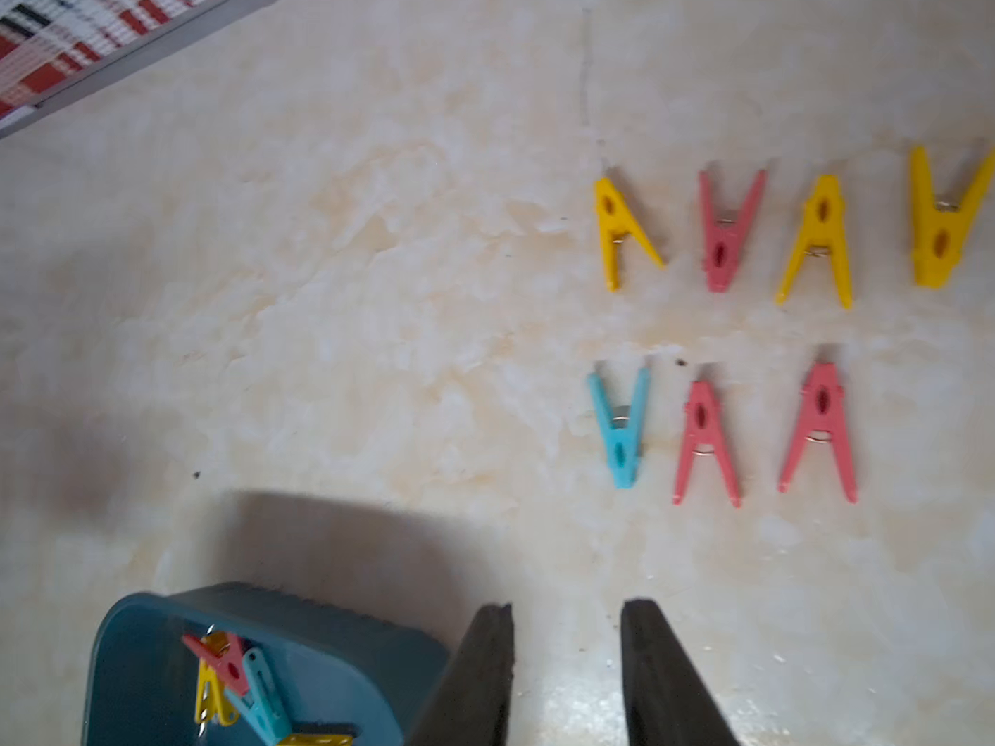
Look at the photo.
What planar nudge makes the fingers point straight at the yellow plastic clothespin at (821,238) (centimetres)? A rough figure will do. Right 11 centimeters; up 4 centimeters.
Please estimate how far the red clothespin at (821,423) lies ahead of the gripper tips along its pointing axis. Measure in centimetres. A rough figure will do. 11 centimeters.
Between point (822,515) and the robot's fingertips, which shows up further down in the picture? The robot's fingertips.
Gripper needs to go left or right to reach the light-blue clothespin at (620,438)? Right.
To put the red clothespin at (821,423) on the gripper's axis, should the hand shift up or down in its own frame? Down.
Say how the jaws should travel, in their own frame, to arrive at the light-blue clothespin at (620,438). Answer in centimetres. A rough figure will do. Right 3 centimeters; down 4 centimeters; forward 13 centimeters.
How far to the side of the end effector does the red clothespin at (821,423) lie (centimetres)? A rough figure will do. Right 11 centimeters.
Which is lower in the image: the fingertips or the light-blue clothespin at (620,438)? The fingertips.
